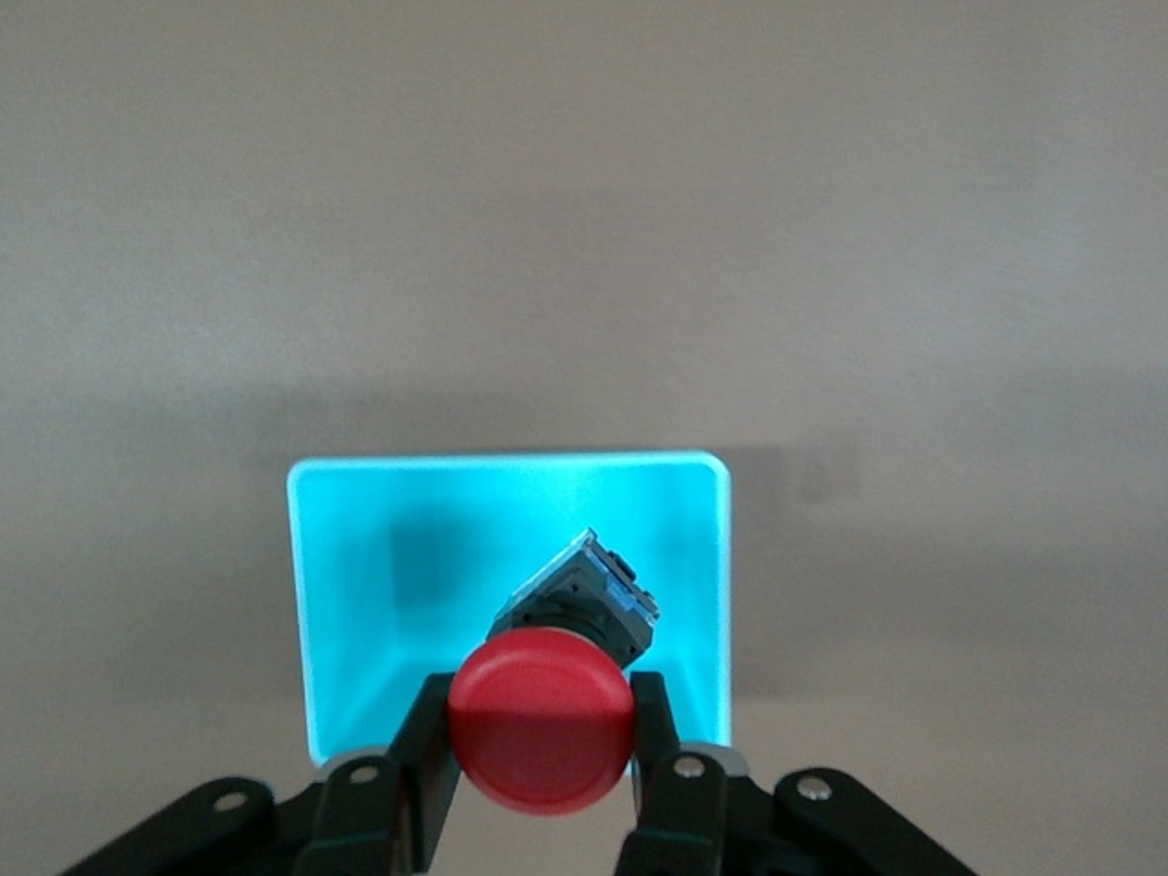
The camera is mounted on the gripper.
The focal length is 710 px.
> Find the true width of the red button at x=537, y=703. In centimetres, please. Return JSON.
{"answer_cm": 3.6}
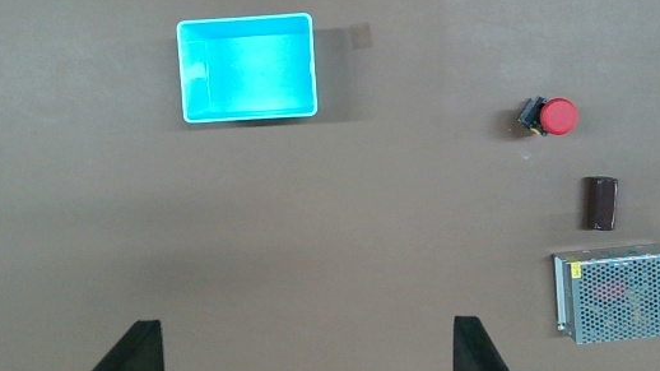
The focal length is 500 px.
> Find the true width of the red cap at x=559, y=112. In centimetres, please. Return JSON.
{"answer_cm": 3.9}
